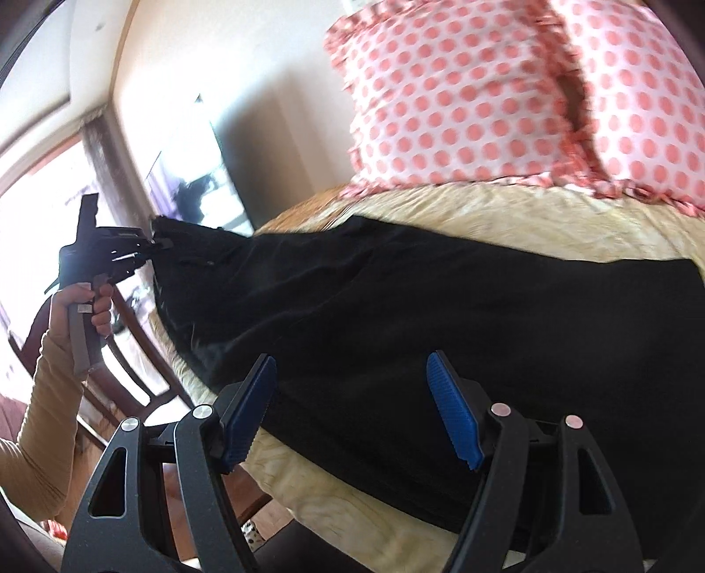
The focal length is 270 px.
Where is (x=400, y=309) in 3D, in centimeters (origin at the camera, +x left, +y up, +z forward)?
(-3.5, -1.7, 19.8)

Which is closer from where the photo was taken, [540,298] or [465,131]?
[540,298]

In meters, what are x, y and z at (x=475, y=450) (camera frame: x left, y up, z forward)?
(-0.035, -0.046, 0.061)

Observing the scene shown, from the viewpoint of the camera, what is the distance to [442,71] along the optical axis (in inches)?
13.44

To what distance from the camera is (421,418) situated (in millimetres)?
123

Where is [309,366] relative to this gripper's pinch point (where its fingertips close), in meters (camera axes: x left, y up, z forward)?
(0.031, -0.019, 0.050)

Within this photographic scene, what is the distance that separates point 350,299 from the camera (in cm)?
21.8

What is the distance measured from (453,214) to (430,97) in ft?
0.79

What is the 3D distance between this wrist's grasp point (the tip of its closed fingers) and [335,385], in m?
0.04

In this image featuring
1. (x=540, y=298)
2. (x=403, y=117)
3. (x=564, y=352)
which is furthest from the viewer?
(x=403, y=117)

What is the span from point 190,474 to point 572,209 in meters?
0.39

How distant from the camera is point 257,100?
2.424 feet

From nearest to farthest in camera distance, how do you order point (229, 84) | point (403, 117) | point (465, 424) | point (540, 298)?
point (465, 424), point (540, 298), point (403, 117), point (229, 84)

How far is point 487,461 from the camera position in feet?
0.18

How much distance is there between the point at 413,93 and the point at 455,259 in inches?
14.38

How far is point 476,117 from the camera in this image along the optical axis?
343 mm

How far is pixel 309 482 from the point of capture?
11.2 cm

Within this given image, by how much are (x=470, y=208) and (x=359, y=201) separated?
9.39 inches

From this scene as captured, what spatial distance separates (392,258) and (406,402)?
147 mm

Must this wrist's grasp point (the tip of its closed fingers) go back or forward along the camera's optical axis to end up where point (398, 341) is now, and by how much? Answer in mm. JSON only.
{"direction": "forward", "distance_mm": 44}

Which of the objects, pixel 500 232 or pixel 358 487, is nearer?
pixel 358 487

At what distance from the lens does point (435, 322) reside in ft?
0.58

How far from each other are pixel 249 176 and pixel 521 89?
990 mm

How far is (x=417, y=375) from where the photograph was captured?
0.15 m

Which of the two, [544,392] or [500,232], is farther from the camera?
[500,232]

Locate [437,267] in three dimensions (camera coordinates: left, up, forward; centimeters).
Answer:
(-7.1, 1.5, 22.3)

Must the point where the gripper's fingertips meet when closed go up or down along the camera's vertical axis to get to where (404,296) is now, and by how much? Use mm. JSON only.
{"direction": "up", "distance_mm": 28}
